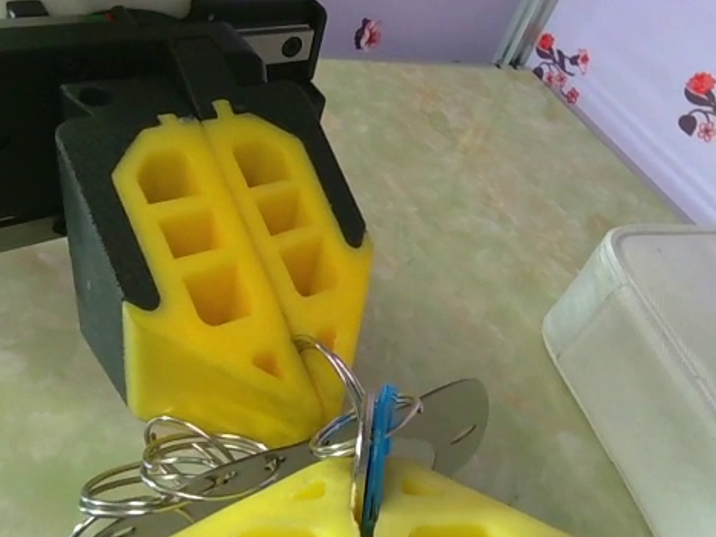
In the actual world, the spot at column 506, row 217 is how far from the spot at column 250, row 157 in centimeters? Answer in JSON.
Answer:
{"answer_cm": 45.7}
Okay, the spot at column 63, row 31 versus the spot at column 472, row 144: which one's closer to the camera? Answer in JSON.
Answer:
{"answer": "spot at column 63, row 31"}
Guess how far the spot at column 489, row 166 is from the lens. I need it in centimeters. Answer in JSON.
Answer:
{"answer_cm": 60.1}
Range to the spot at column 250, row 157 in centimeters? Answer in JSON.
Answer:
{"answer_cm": 12.1}
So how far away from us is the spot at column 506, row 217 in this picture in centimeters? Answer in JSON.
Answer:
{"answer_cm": 54.9}
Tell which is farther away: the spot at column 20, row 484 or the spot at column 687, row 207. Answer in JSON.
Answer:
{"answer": "spot at column 687, row 207"}
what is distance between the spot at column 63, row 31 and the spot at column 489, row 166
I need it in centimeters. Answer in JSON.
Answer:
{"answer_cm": 52.4}
